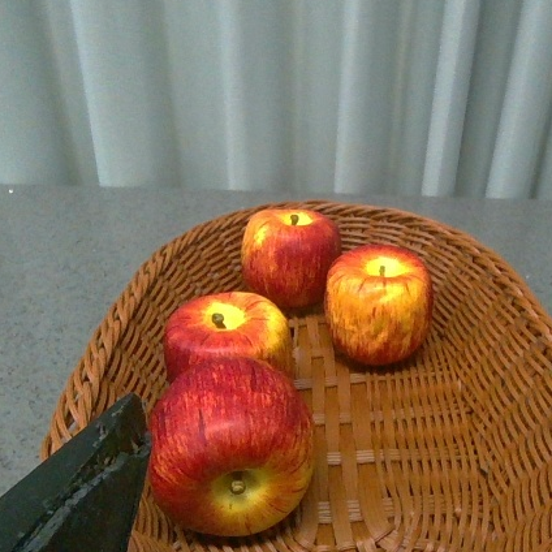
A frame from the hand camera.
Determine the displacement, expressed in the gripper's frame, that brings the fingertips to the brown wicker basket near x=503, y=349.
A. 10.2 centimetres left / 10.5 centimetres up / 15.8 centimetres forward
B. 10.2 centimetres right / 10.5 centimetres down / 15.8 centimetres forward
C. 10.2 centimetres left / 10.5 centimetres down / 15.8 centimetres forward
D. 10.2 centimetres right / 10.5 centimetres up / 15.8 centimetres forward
B

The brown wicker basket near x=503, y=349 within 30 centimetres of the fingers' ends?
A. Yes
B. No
A

